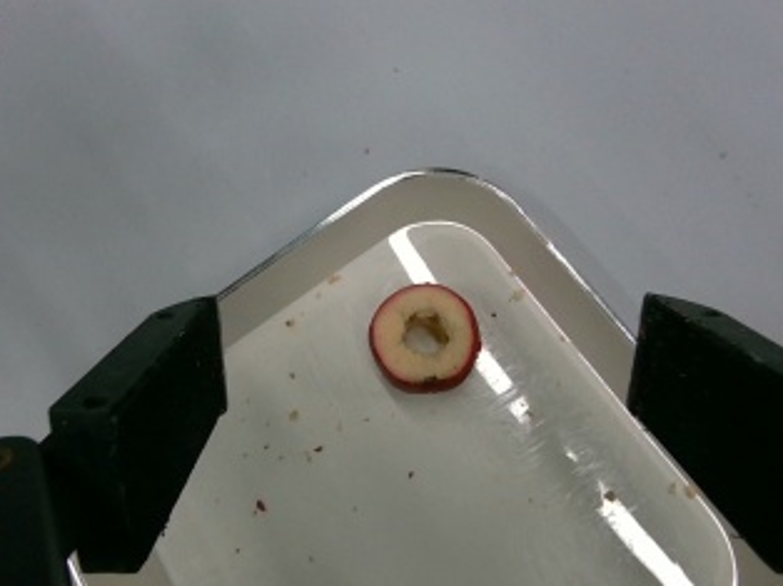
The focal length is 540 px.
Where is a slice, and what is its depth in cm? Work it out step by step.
Location: (425, 340)
Endpoints: (370, 339), (480, 339)
Span in the image = 480 − 370 = 110 px
Real span ≈ 2.8 cm
Distance from the camera = focal length × real span ÷ span in the image = 540 × 2.8 ÷ 110 = 13.7 cm
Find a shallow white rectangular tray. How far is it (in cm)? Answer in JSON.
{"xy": [489, 482], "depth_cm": 14.5}
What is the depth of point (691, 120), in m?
0.17
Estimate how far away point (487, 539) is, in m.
0.14
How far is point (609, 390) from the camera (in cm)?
14.7
